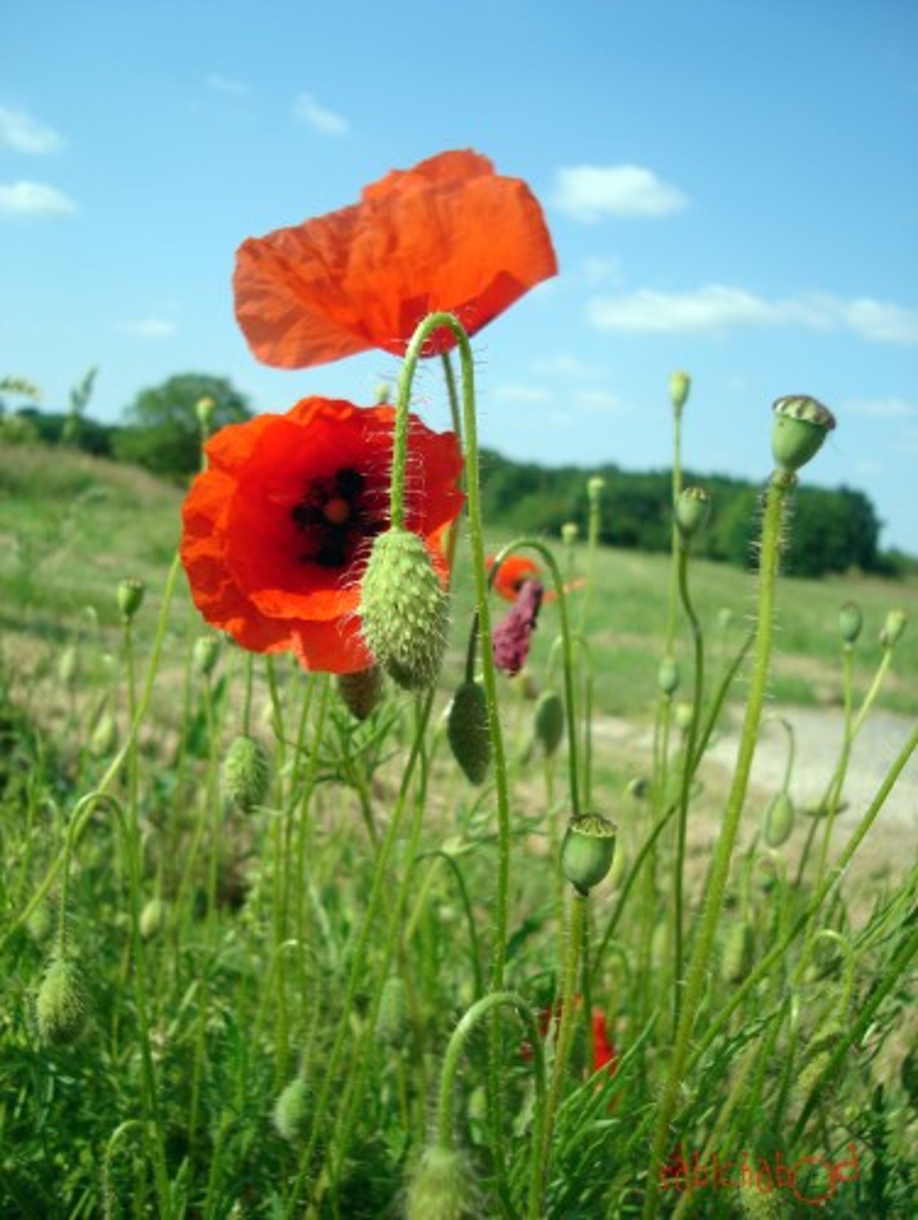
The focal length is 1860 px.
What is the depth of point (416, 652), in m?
0.278
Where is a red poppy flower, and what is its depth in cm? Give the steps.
Position in the image: (394, 264)
Opposite edges: (238, 318), (540, 213)
Span in the image = √((540 - 238)² + (318 - 213)²) = 320 px
Physical span ≈ 5.5 cm
Distance = focal length × physical span / span in the image = 1860 × 5.5 / 320 = 32.0 cm
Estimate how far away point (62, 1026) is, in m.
0.329
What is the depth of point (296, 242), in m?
0.319
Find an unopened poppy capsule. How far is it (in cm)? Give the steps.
Position in the image: (404, 611)
Opposite edges: (394, 528), (416, 689)
Span in the image = √((416 - 394)² + (689 - 528)²) = 162 px
Physical span ≈ 2.4 cm
Distance = focal length × physical span / span in the image = 1860 × 2.4 / 162 = 27.6 cm
